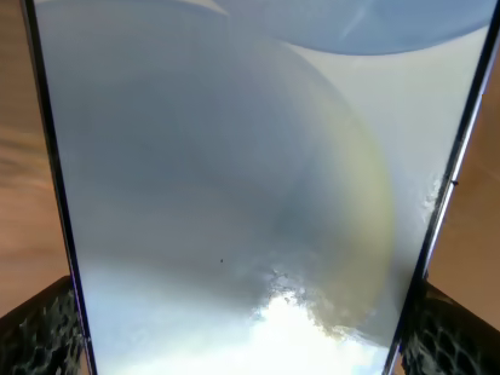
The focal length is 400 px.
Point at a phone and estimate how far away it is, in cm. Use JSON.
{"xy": [262, 67], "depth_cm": 6.5}
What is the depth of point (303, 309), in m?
0.09
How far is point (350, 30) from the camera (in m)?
0.06
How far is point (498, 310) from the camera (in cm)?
86.3
